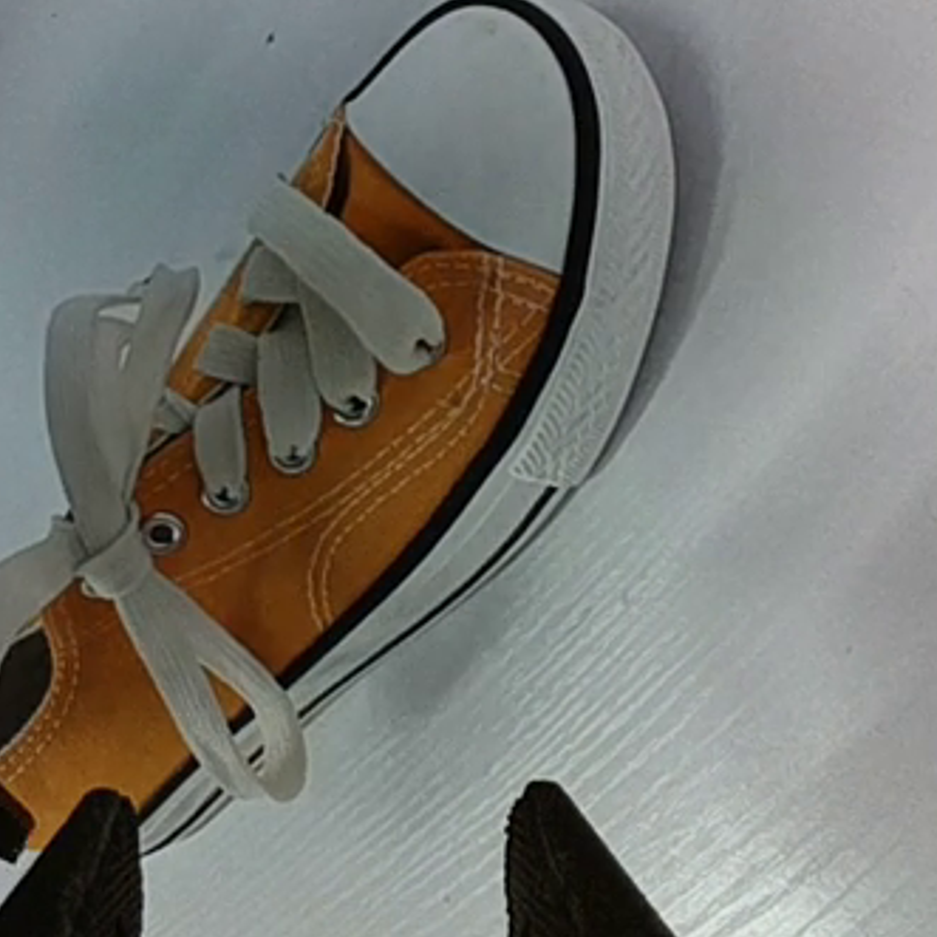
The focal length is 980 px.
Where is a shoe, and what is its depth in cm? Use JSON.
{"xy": [397, 386], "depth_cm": 17.5}
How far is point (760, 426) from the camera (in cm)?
16.5
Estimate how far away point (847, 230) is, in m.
0.16
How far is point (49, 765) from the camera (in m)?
0.21
